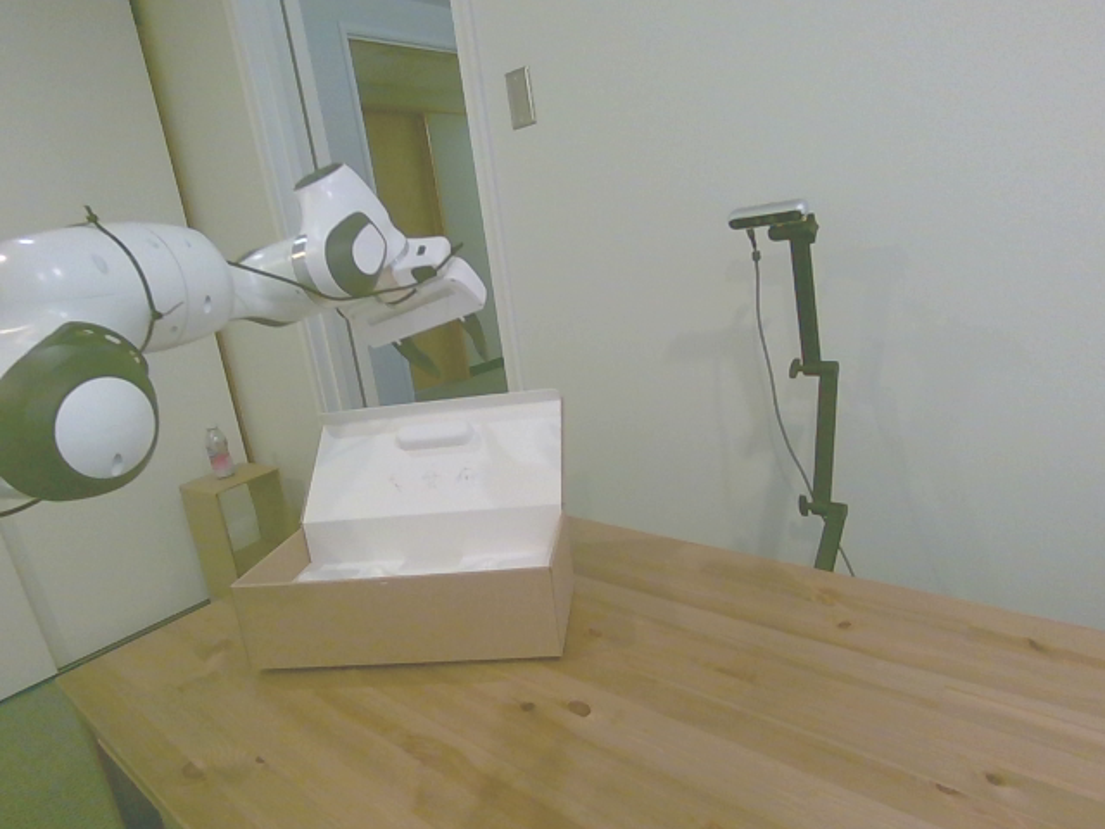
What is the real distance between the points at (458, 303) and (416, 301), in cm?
5.7
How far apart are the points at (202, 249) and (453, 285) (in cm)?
36.9
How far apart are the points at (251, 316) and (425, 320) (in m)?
0.235
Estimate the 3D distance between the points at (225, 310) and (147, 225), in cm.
8.9
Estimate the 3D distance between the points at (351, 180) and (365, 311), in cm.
19.3
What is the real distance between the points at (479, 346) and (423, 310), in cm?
10.0
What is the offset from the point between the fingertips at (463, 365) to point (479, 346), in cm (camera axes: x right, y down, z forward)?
2.8, -2.5, -4.3
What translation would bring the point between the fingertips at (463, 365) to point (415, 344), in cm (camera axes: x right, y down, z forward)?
-6.7, -2.8, -3.6
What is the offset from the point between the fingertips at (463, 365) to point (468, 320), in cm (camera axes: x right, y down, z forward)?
1.7, -5.8, -7.8
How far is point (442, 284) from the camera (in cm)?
91.1
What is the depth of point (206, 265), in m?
0.584
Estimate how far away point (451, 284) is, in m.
0.912
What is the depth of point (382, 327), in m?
0.968
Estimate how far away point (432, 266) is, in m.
0.876
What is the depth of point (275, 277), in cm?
78.8
